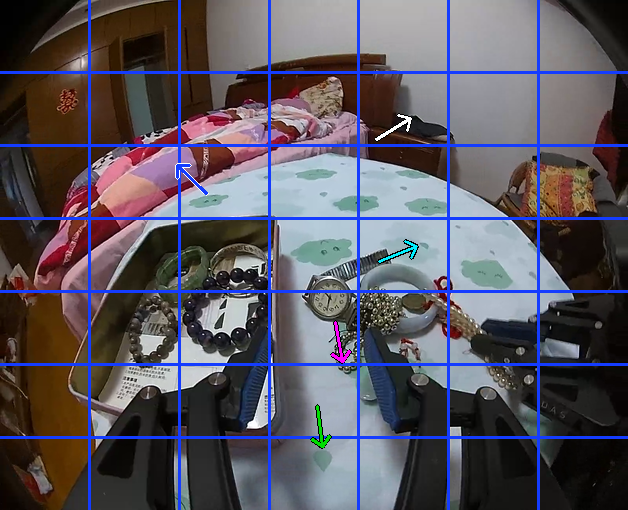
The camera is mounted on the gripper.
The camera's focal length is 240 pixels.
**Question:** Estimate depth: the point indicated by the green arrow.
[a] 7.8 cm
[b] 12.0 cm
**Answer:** [b]

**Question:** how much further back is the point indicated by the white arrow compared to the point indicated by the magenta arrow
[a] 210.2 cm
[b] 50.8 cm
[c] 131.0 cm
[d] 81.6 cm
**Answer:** [c]

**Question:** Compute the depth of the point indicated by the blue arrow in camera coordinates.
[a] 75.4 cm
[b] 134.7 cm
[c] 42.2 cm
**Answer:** [a]

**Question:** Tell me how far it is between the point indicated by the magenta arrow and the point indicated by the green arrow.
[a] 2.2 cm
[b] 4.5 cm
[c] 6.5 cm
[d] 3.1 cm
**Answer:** [c]

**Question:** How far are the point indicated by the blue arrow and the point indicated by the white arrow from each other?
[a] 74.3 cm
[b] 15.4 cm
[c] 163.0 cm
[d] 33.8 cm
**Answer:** [c]

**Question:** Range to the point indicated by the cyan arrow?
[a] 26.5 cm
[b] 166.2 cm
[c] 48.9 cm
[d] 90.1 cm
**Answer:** [a]

